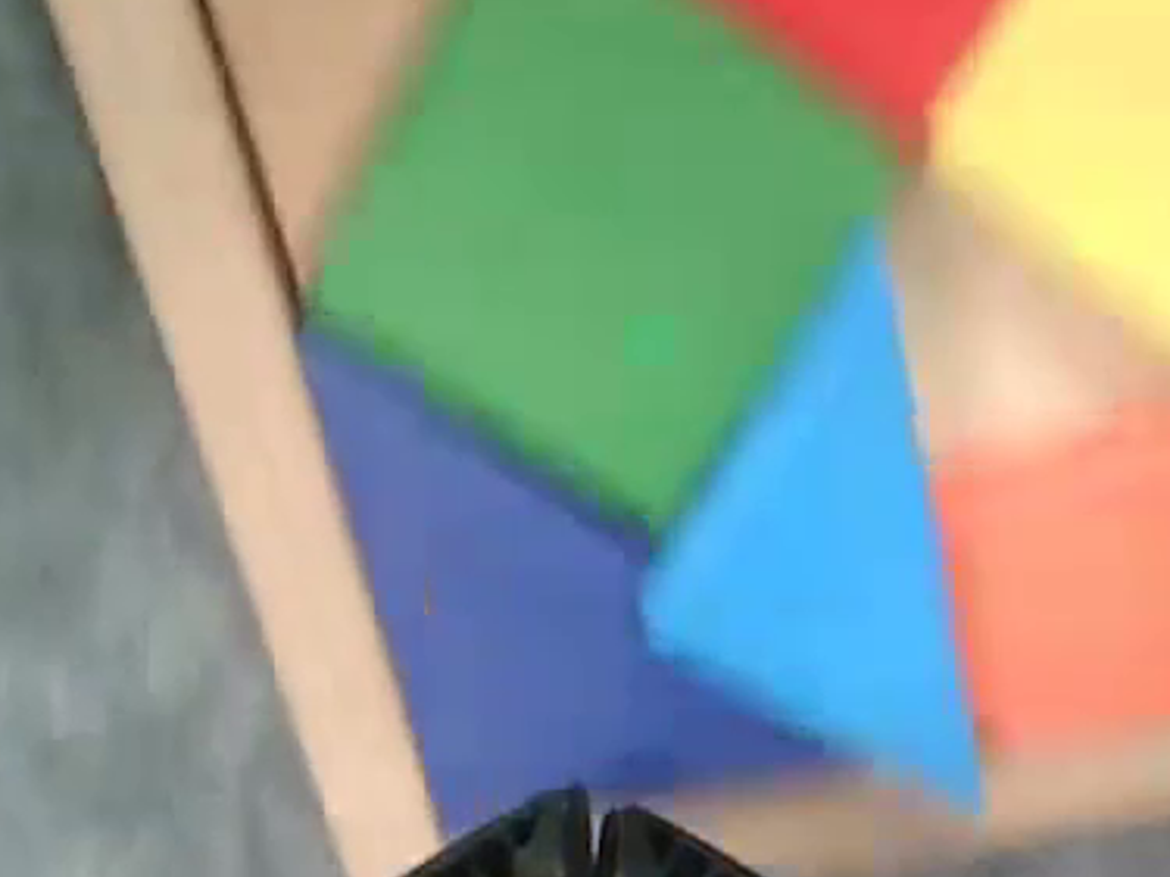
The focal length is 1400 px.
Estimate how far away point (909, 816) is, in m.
0.133
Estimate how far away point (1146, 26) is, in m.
0.106
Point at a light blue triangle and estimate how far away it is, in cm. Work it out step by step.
Pixel: (803, 591)
Endpoints: (654, 568), (934, 518)
Apparent size = √((934 - 654)² + (568 - 518)²) = 284 px
Physical size ≈ 2.4 cm
Distance = focal length · physical size / apparent size = 1400 · 2.4 / 284 = 11.8 cm
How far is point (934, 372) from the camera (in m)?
0.123
